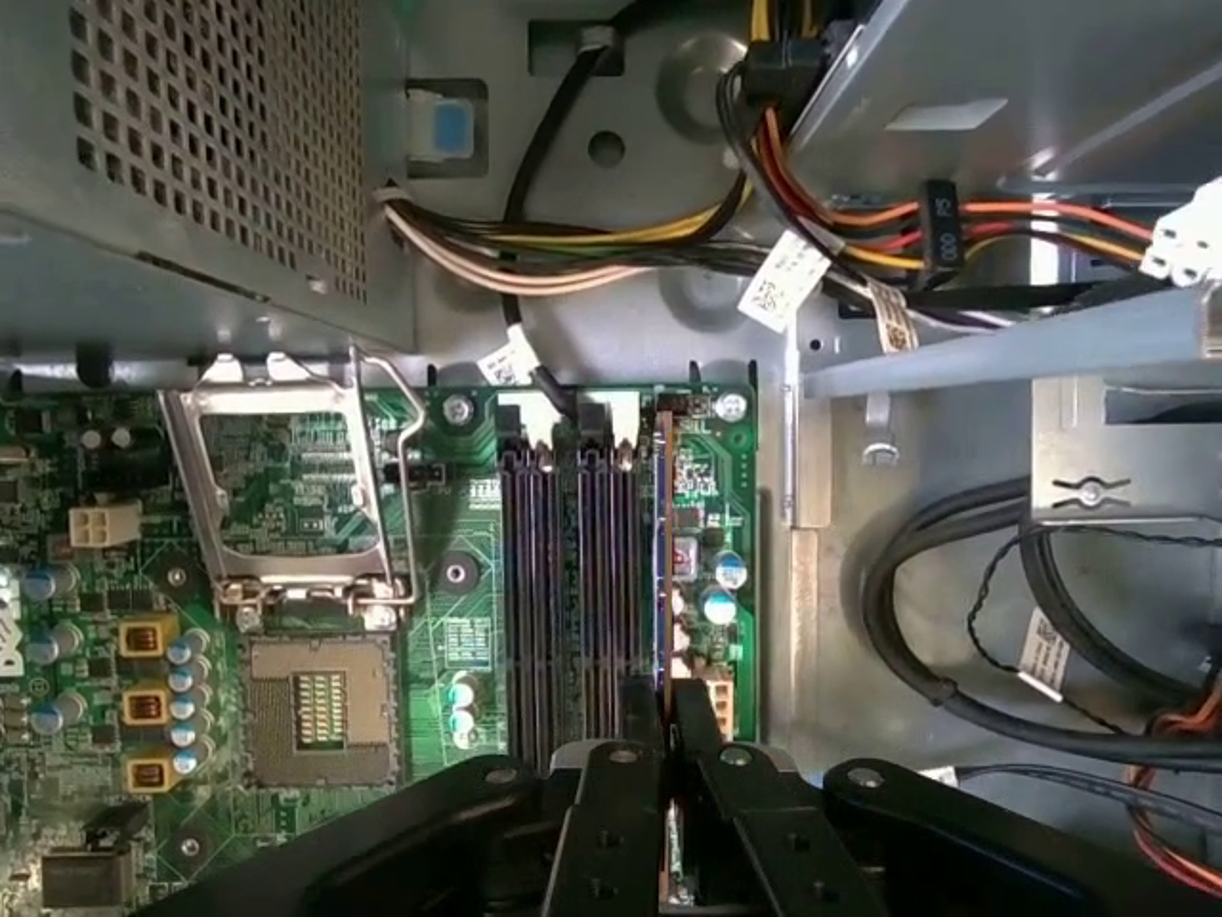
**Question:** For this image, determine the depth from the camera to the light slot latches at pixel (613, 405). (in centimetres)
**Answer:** 18.1

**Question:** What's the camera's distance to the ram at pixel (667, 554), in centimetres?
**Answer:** 19.5

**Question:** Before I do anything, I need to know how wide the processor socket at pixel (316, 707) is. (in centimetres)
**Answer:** 4.0

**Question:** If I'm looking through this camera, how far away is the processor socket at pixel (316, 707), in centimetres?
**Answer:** 20.2

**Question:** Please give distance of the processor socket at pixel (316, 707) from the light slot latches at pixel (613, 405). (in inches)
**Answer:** 4.5

